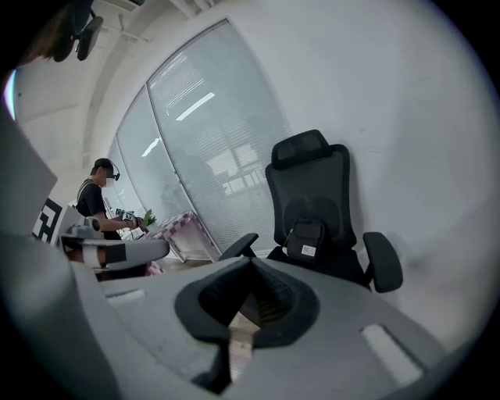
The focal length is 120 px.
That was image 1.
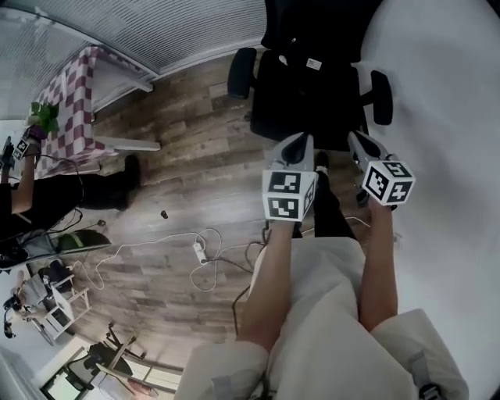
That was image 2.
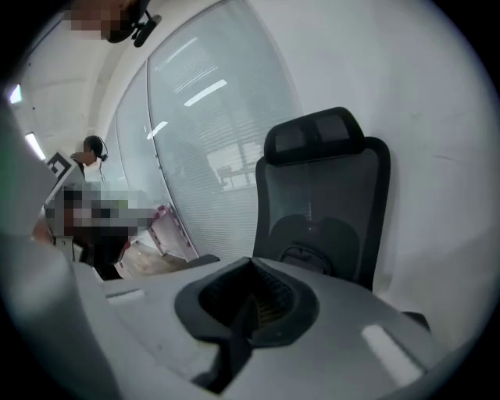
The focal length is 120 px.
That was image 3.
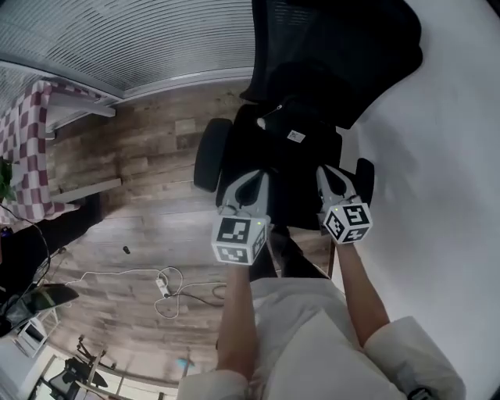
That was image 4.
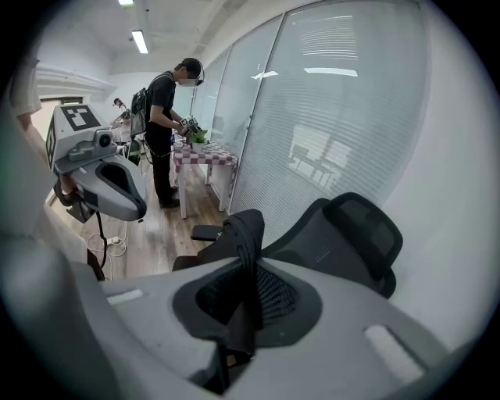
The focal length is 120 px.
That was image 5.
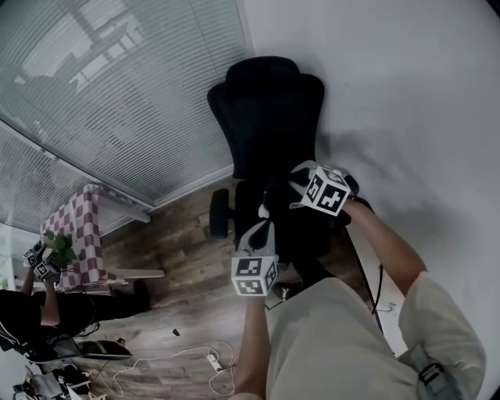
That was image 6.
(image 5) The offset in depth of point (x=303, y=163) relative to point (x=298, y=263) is 14.2 cm.
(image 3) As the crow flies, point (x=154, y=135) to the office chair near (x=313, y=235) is 127.5 cm.
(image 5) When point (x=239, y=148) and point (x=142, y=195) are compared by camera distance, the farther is point (x=239, y=148).
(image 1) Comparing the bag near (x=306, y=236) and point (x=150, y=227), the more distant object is point (x=150, y=227).
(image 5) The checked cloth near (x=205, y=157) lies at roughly 100.7 cm from the camera.
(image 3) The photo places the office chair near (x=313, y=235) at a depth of 36.6 cm.
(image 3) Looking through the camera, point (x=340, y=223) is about 31.7 cm away.
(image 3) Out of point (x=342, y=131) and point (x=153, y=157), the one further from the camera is point (x=153, y=157).
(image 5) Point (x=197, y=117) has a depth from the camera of 242.8 cm.
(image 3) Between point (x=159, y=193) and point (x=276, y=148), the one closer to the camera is point (x=276, y=148).
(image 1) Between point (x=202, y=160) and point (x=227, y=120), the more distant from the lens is point (x=202, y=160).
